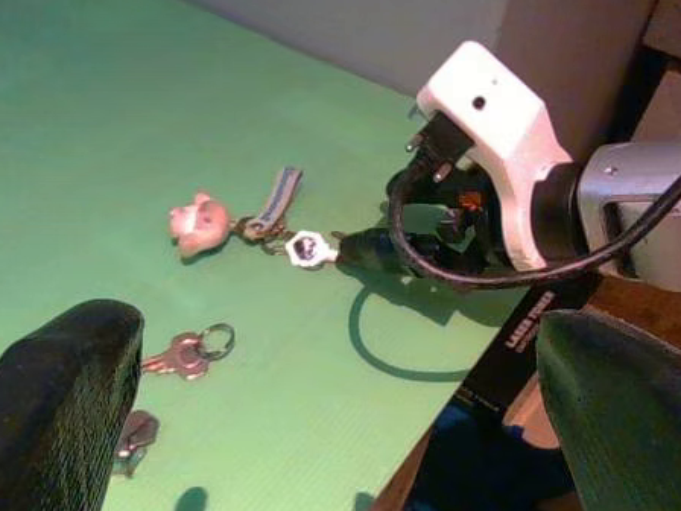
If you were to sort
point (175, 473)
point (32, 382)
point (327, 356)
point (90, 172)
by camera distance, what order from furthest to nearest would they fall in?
point (90, 172)
point (327, 356)
point (175, 473)
point (32, 382)

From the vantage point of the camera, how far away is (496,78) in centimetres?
27.8

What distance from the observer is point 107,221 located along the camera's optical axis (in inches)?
15.25

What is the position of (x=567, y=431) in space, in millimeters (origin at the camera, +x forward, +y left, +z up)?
(94, -34, -26)

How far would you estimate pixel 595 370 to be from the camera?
0.286 feet

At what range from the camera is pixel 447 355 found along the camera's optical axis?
34.6cm

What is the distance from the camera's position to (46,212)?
388mm

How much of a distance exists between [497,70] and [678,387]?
0.229 metres

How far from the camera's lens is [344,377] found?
32.8 cm

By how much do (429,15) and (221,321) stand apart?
11.28 inches

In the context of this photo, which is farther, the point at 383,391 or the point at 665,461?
the point at 383,391

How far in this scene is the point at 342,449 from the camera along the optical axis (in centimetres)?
30.0

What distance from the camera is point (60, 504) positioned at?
6.7 cm

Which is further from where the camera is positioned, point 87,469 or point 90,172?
point 90,172

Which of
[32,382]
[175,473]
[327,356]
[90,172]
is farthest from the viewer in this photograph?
[90,172]

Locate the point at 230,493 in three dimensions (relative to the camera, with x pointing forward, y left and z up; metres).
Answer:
(0.278, 0.051, -0.111)

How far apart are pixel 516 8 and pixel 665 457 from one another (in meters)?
0.436

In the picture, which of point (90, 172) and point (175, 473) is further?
point (90, 172)

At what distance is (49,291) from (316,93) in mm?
274

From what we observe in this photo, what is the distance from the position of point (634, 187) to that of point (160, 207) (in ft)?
0.908

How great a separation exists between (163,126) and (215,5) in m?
0.193

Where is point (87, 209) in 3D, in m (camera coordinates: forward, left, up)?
(0.393, 0.167, 0.030)

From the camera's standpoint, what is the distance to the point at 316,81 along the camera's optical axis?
52.7 centimetres
